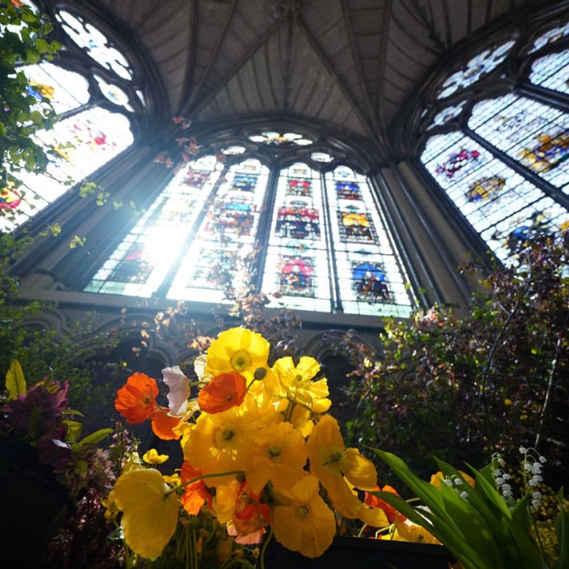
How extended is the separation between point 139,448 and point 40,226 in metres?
3.65

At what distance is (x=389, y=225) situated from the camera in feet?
21.9

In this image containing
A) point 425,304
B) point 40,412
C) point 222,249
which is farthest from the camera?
point 222,249

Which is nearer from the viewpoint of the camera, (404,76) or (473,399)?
(473,399)

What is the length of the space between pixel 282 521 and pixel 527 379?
2.05 m

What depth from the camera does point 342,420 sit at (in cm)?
344

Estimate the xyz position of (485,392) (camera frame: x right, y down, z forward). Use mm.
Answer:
(1139, 614, 2004)

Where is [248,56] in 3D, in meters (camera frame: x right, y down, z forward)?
(-1.04, -6.65, 10.31)

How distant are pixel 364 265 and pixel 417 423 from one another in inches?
150

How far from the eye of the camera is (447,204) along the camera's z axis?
21.6 feet

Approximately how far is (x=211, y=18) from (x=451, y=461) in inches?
456

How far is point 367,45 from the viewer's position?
985cm

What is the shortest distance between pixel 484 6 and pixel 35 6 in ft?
34.6

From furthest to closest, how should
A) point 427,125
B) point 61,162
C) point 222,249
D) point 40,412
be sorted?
point 427,125 → point 222,249 → point 61,162 → point 40,412

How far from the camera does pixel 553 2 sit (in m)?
8.47

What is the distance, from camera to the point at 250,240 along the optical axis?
614 cm

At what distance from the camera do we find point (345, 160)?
978 cm

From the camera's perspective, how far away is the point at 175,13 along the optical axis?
943cm

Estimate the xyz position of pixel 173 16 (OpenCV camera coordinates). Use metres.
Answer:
(-2.96, -7.17, 9.44)

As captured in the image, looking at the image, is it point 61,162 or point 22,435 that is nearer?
point 22,435

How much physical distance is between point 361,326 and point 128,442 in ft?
10.8

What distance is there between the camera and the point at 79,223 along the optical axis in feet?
18.4

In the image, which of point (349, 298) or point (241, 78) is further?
point (241, 78)
